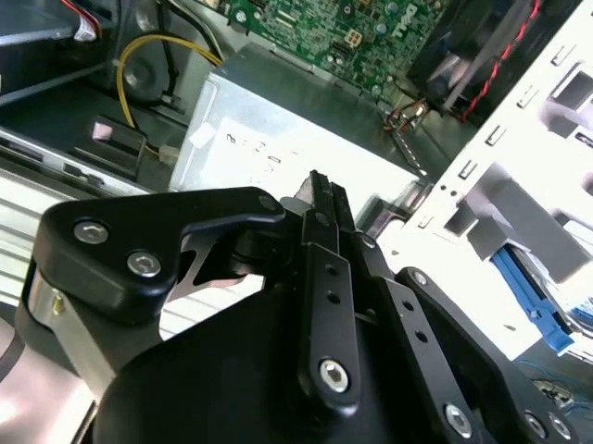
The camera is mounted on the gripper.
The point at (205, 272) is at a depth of 0.105 metres.
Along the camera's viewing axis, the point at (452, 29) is 0.225 metres out.
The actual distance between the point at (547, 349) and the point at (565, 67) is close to 1.929 metres.
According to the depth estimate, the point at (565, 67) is 0.168 metres from the camera.
